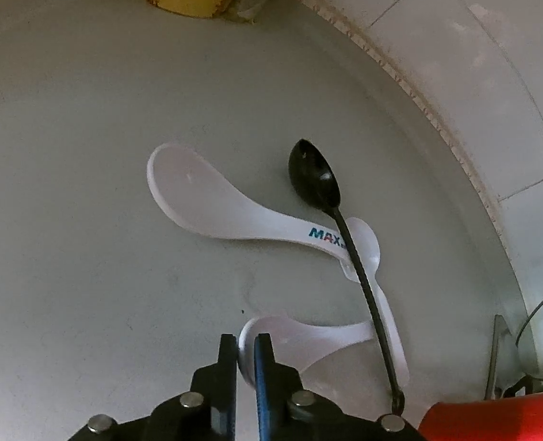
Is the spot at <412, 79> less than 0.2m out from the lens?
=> No.
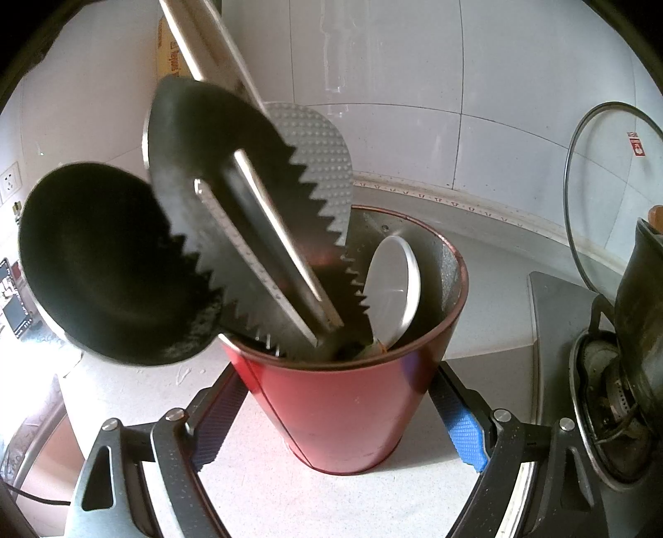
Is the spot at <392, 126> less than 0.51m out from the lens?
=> Yes.
